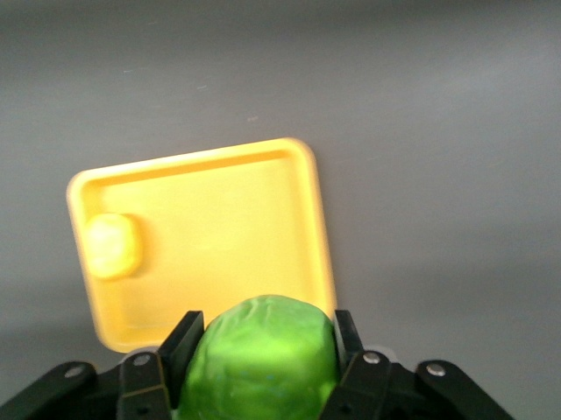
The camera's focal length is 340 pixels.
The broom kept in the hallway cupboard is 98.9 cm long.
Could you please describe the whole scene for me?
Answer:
A yellow rectangular tray with rounded corners rests on a plain grey surface, with a small yellow rounded object at its left side. In the foreground, a green object resembling a cabbage sits between the black fingers of a gripper.
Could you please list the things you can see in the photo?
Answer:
Yellow tray, small yellow rounded object, green cabbage-like object, black gripper fingers
Point (x=381, y=159) — depth? A rough figure will do.
Answer:
Roughly 46 cm.
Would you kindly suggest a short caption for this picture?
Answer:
Gripper with leafy green item beside yellow tray
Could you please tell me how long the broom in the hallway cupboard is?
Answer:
The broom is 98.9 cm long.
Tell me the distance from the viewpoint to point (x=351, y=97). A rough figure will do.
Answer:
It's 45 cm away.
How far back from the lens is point (x=236, y=365)? A rough figure will do.
Answer:
It's roughly 12 cm from the lens.
Camera-to-point @ (x=264, y=362) range? A rough figure will do.
Answer:
It's roughly 12 cm from the lens.
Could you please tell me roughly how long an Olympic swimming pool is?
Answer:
50 metres
